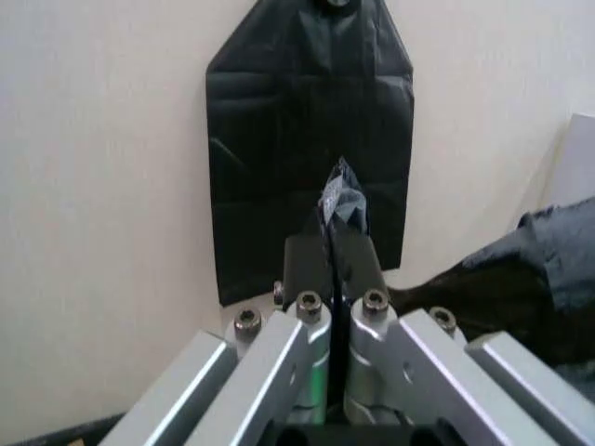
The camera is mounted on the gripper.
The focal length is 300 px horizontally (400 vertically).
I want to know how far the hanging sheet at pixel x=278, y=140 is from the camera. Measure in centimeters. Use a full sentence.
The hanging sheet at pixel x=278, y=140 appears at a camera distance of 40.2 cm.
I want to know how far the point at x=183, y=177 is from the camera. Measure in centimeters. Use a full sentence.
The point at x=183, y=177 appears at a camera distance of 40.4 cm.
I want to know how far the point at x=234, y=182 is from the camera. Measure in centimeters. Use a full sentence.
The point at x=234, y=182 appears at a camera distance of 39.8 cm.
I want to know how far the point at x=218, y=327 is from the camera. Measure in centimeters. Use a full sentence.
The point at x=218, y=327 appears at a camera distance of 49.5 cm.
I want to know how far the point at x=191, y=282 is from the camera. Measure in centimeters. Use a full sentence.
The point at x=191, y=282 appears at a camera distance of 45.3 cm.
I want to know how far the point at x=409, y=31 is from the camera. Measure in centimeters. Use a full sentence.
The point at x=409, y=31 appears at a camera distance of 44.9 cm.
